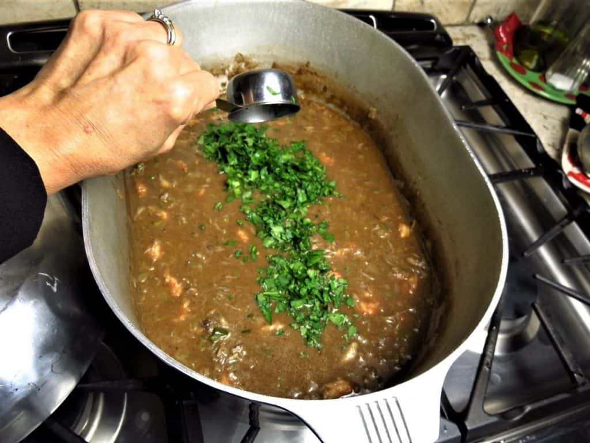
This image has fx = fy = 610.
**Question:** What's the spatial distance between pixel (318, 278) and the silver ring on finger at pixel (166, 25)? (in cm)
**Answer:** That's roughly 16.8 cm.

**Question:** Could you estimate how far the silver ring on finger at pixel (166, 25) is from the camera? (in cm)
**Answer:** I'd estimate 31.6 cm.

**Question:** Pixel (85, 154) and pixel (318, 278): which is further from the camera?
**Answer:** The farther one is pixel (318, 278).

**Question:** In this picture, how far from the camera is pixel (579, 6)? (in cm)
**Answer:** Roughly 45.7 cm from the viewpoint.

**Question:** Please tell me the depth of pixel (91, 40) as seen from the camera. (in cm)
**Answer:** Roughly 29.0 cm.

